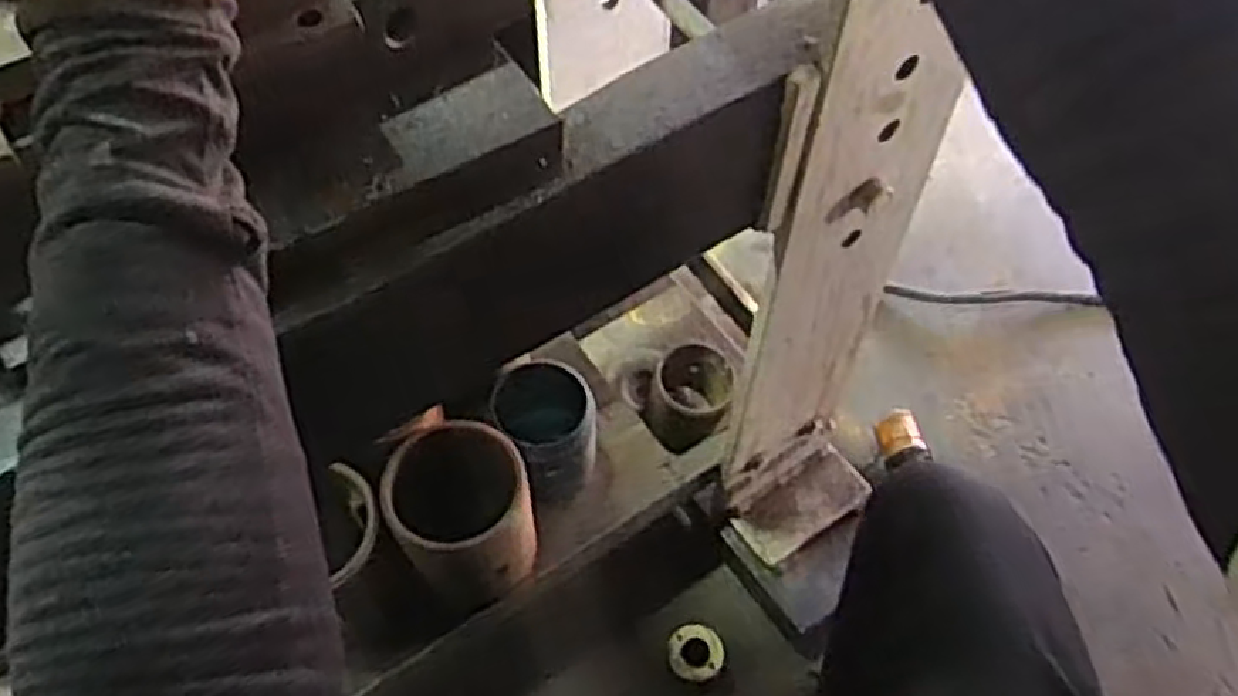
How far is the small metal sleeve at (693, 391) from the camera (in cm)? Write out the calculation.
Edges: (684, 344), (684, 452)
Real size ≈ 10.8 cm
Apparent size = 452 − 344 = 108 px
Focal length ≈ 1010 px
Distance from the camera = focal length × real size / apparent size = 1010 × 10.8 / 108 = 101.0 cm
